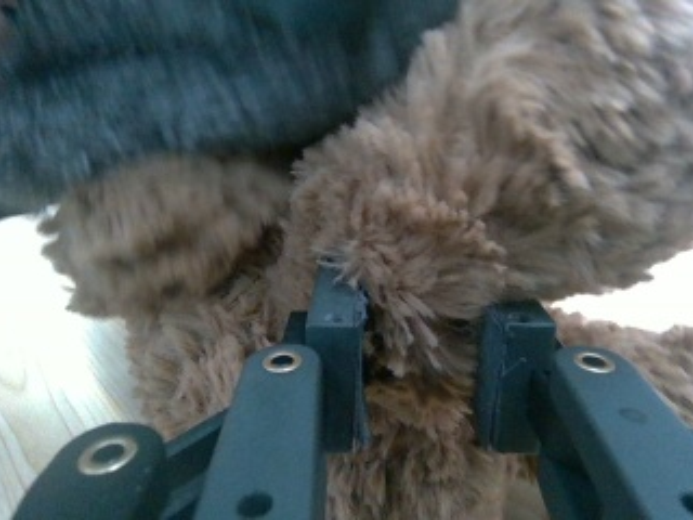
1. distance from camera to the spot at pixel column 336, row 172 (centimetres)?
~8.7 centimetres
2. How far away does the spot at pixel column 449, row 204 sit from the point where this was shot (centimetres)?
~7.8 centimetres
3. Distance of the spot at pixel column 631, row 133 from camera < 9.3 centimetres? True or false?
true
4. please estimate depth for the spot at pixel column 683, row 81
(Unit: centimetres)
~7.0 centimetres
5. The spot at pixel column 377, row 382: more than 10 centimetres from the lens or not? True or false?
false
